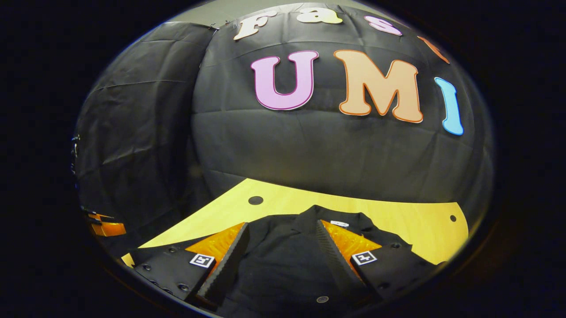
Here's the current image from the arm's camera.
The depth at the surface at (176, 153) is 66.3 centimeters.
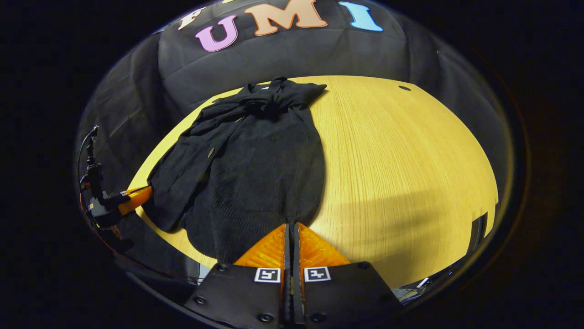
The depth at the surface at (309, 190) is 16.8 centimeters.
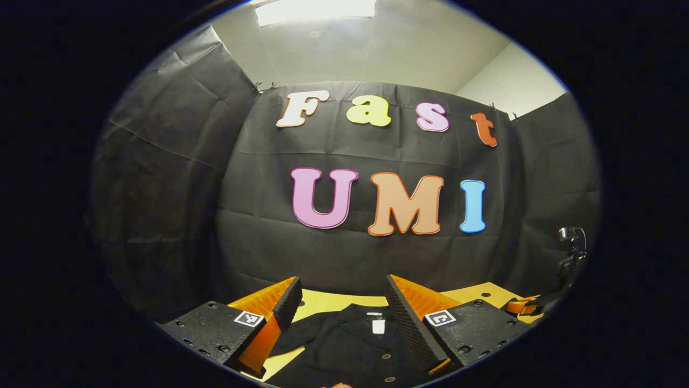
The depth at the surface at (280, 138) is 81.9 centimeters.
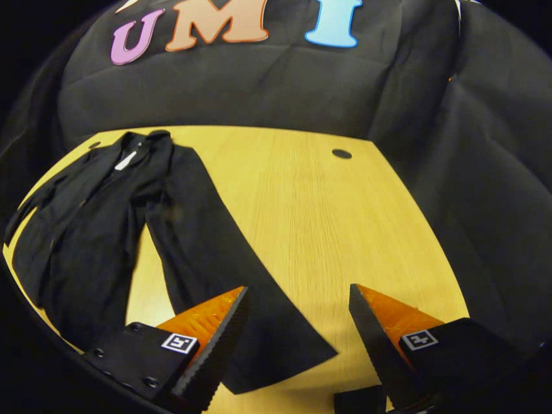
The depth at the desk @ (313, 223) is 31.0 centimeters.
